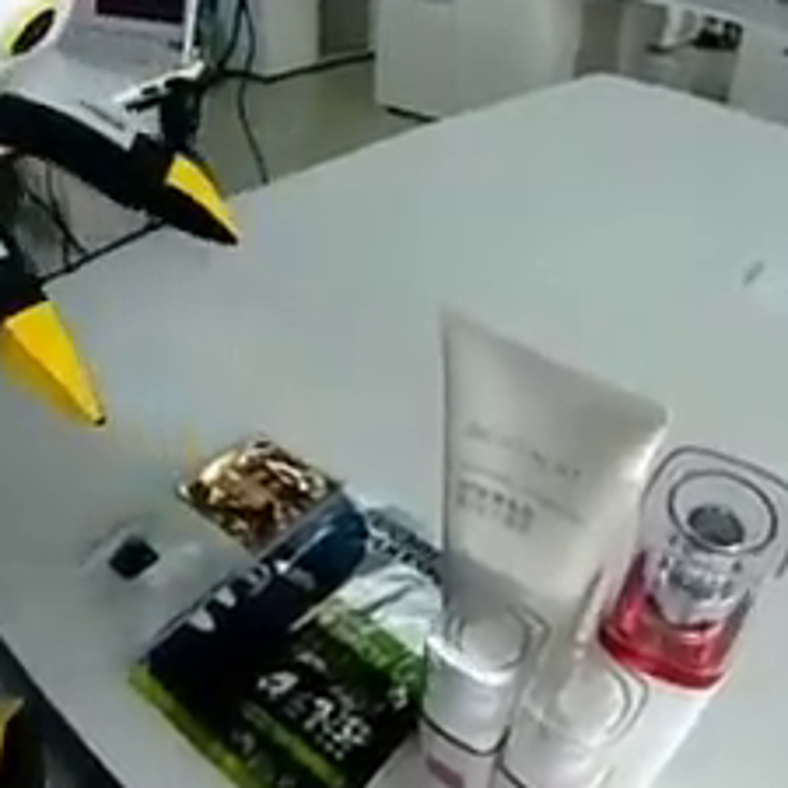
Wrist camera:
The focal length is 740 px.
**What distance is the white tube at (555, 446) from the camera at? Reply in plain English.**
That's 0.175 metres.

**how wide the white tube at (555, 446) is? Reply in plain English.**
The white tube at (555, 446): about 0.050 metres.

